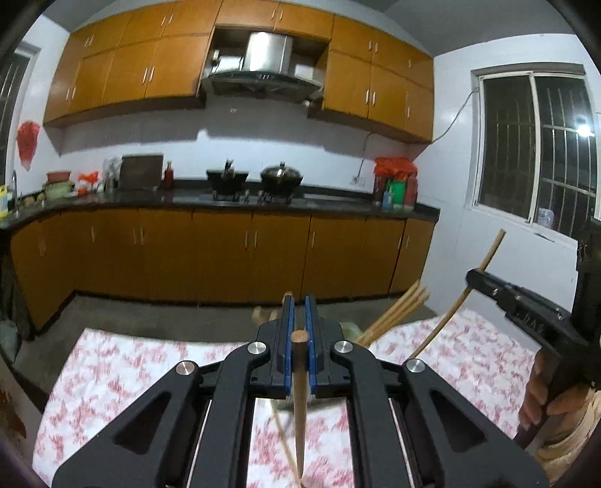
- depth reading for the counter at <124, 372> (centimetres): 30
- distance camera to the holder at <351, 330> (centimetres): 35
- closer to viewer point <290, 77> vs the chopstick at <299, 390>: chopstick at <299, 390>
- point <261, 106> range from camera (centimetres): 171
- camera depth of point <342, 208> (centimetres): 163
